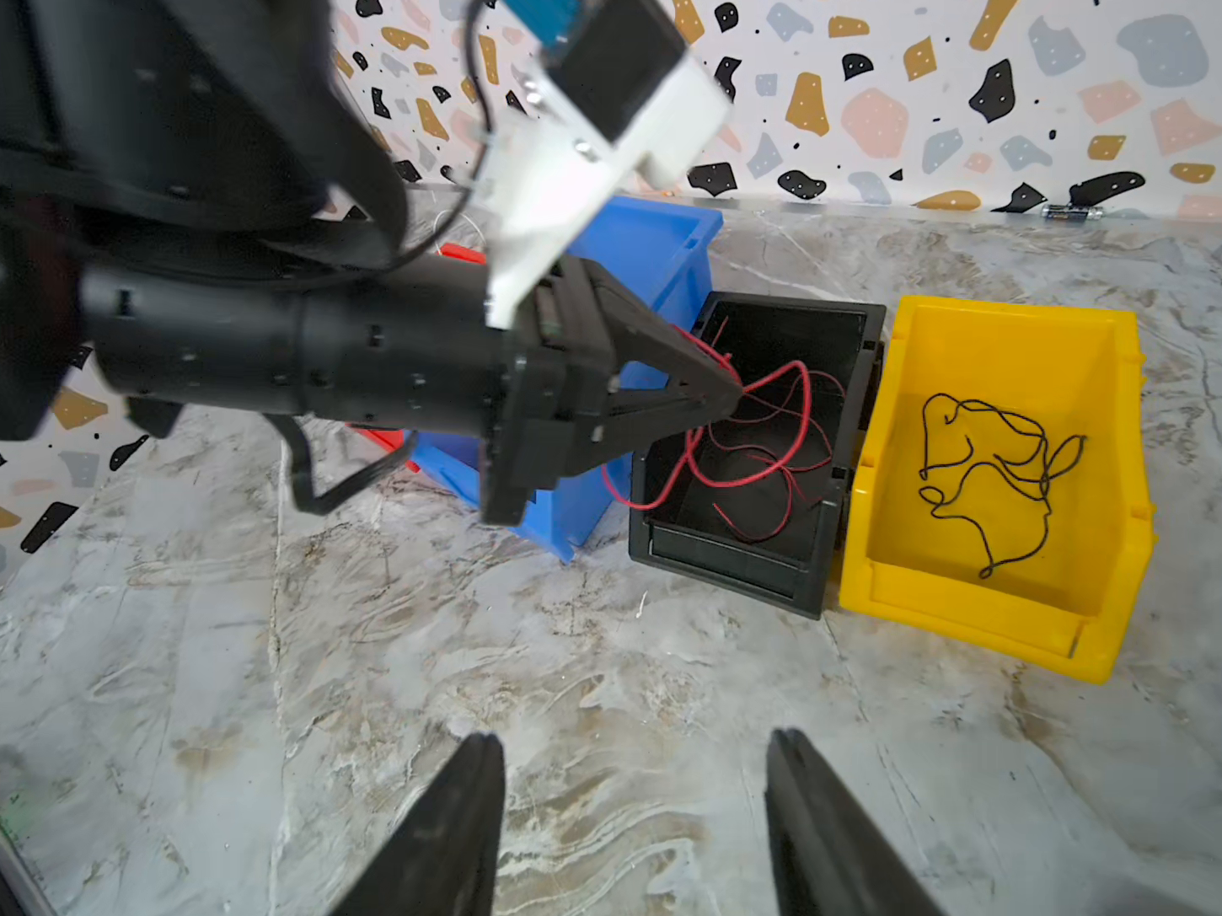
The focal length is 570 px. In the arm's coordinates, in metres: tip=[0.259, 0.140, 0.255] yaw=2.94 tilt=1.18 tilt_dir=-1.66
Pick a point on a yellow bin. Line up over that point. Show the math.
Yellow bin: at (1044, 361)
Spot straight below the gripper: (771, 886)
Gap right in the picture ≈ 0.202 m
Gap up in the picture ≈ 0.232 m
Picture right, in the arm's axes = (cos(yaw), sin(yaw)) = (cos(2.94), sin(2.94)) = (-0.980, 0.200)
Picture up, in the arm's axes = (-sin(yaw), cos(yaw)) = (-0.200, -0.980)
Move = gap right × picture right + gap up × picture up = 0.202 × (-0.980, 0.200) + 0.232 × (-0.200, -0.980) = (-0.244, -0.187) m
Goal = tip + move = (0.259, 0.140) + (-0.244, -0.187) = (0.015, -0.047) m
Length of the move = √((-0.244)² + (-0.187)²) = 0.307 m
Lined up before moving (within 0.02 m)? 0.307 ≥ 0.02, so no
